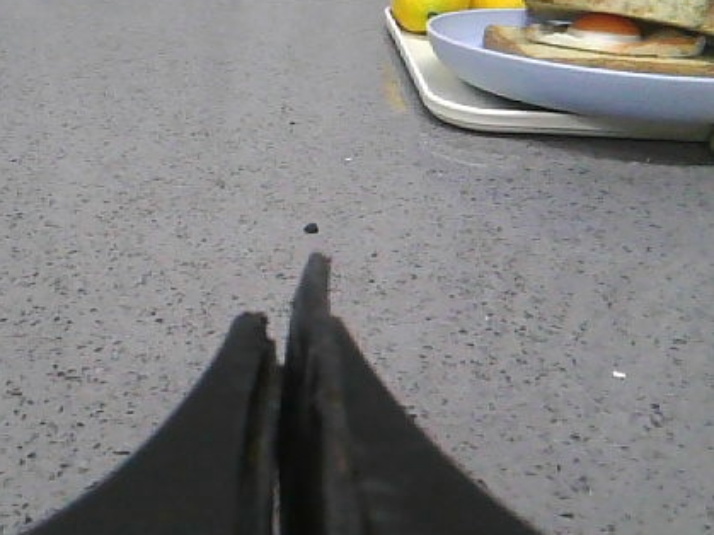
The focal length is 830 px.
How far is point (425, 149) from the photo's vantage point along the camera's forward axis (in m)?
0.426

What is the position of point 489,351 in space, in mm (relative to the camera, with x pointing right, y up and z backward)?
(42, -27, -277)

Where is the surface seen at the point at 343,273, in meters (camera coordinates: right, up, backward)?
(-0.005, -0.002, -0.309)

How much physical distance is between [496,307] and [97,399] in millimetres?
139

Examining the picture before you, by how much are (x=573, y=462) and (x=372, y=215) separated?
14.7 cm

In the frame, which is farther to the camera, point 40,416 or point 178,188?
point 178,188

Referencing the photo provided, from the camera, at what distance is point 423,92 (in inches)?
18.49

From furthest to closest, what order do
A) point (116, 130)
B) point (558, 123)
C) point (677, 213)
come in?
point (558, 123) → point (116, 130) → point (677, 213)

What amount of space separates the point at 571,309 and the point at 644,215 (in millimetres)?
99

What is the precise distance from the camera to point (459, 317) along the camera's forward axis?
29.1 centimetres

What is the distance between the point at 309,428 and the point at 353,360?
0.038ft

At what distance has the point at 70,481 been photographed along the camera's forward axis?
0.209 meters

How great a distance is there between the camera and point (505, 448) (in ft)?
0.780

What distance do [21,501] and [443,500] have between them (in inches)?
6.19

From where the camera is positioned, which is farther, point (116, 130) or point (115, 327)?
point (116, 130)

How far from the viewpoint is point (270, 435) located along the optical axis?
0.332ft

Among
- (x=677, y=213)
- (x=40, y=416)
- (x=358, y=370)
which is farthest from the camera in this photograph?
(x=677, y=213)

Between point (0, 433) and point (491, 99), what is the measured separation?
0.349m

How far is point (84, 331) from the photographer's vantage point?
0.862ft

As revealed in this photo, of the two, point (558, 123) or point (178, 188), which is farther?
point (558, 123)

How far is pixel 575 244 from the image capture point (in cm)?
34.9

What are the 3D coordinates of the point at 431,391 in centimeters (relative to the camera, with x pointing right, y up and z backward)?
(2.2, -3.6, -25.5)

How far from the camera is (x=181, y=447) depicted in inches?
3.24
